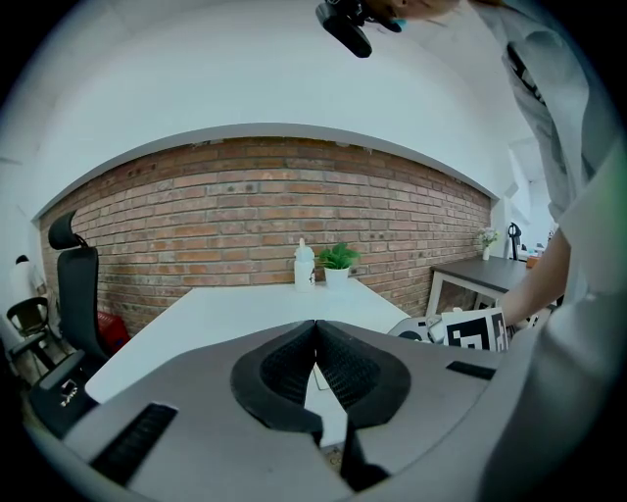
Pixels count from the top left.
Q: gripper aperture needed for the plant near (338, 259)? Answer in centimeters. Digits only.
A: 11.2
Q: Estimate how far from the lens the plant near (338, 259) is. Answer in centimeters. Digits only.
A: 59.8
